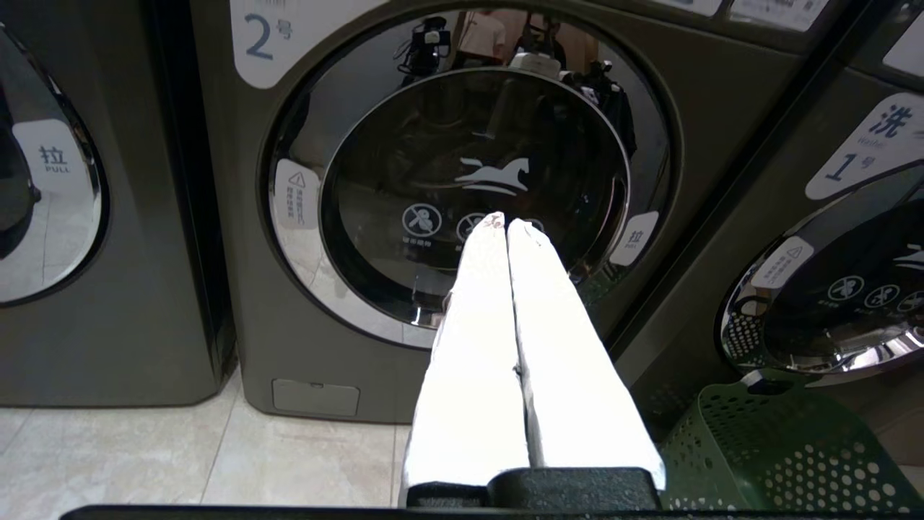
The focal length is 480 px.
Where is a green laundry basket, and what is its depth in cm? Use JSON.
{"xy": [777, 452], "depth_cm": 104.9}
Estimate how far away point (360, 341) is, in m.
0.794
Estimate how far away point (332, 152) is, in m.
0.551
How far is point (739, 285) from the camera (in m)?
0.754
